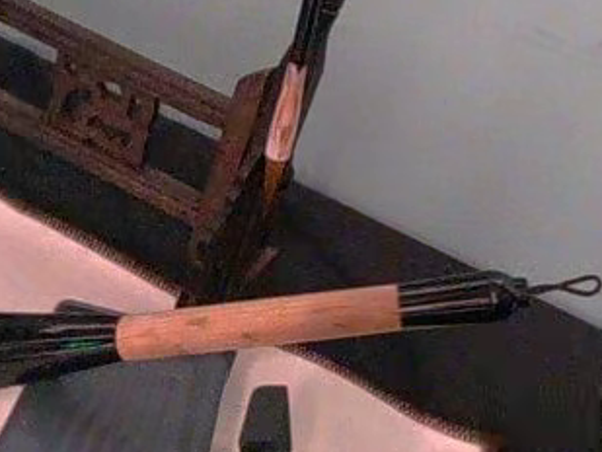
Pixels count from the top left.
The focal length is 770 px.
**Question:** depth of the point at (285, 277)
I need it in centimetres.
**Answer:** 40.1

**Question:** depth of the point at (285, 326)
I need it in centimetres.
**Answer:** 21.8

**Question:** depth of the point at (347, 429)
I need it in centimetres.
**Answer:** 32.7

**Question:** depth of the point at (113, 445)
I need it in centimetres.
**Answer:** 25.6

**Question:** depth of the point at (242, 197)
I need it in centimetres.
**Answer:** 29.7

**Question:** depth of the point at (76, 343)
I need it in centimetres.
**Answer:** 23.0

